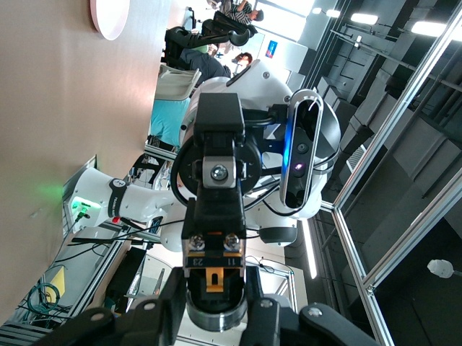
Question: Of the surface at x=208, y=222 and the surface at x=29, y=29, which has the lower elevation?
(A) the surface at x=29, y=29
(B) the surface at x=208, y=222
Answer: (A)

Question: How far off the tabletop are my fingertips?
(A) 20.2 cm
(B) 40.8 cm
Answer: (B)

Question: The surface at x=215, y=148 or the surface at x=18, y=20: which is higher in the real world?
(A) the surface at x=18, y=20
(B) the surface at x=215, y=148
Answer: (B)

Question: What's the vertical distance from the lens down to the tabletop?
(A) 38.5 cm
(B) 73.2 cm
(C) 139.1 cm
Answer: (A)

